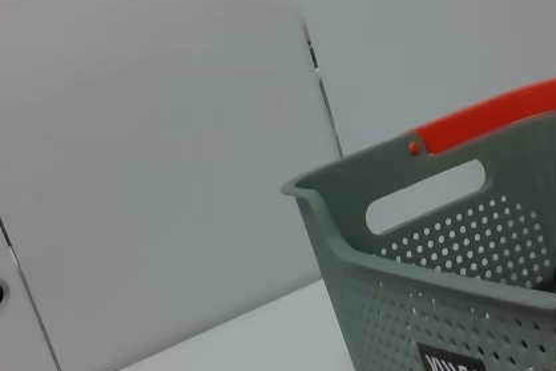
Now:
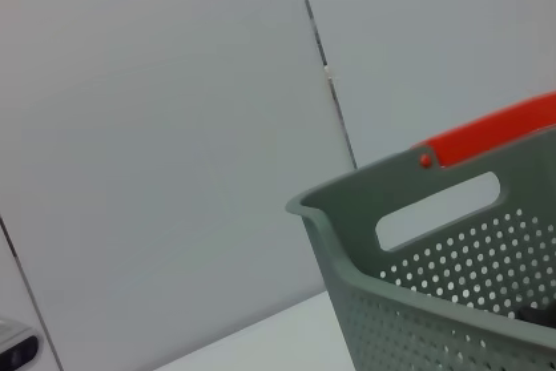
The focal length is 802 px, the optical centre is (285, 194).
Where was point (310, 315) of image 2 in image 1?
[299, 305]
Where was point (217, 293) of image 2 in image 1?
[208, 283]
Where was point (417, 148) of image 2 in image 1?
[406, 135]
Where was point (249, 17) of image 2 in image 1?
[240, 13]
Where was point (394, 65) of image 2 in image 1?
[382, 61]
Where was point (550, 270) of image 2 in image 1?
[532, 255]
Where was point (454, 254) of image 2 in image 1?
[441, 239]
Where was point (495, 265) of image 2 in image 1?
[480, 249]
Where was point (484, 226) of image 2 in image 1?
[470, 212]
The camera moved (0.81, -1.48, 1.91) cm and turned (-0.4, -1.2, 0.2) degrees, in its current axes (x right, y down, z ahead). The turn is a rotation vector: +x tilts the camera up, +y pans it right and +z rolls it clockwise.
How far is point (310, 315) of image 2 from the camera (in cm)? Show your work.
Match in image 1: (299, 305)
Lens distortion: small
Without the rotation = (299, 305) rotated by (0.4, 1.2, -0.2) degrees = (316, 299)
Shift in y = 299 - 315 = -16 px
Pixels from centre = 299 - 194 = 105 px
Depth = (focal length * move down - pixels from centre * move ahead) / shift = (802 * (-1.48) - 105 * 1.91) / (-16) = (-1186.96 - 200.55) / (-16) = -1387.51 / (-16) = 86.7 cm
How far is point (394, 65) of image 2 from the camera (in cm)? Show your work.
Match in image 1: (382, 61)
Lens distortion: small
Without the rotation = (382, 61) rotated by (0.4, 1.2, -0.2) degrees = (399, 54)
Shift in y = 54 - 65 = -11 px
Pixels from centre = 54 - 194 = -140 px
Depth = (focal length * move down - pixels from centre * move ahead) / shift = (802 * (-1.48) - (-140) * 1.91) / (-11) = (-1186.96 - (-267.4)) / (-11) = -919.56 / (-11) = 83.6 cm
